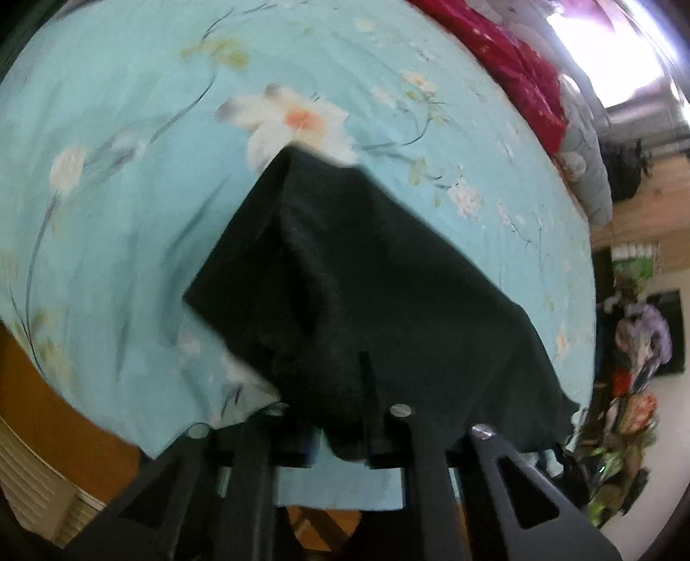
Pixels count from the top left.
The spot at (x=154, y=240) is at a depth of 0.108 meters.
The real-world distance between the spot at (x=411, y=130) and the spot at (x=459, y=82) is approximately 0.289 meters.
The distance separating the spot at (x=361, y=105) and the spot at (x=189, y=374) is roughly 0.246 meters.
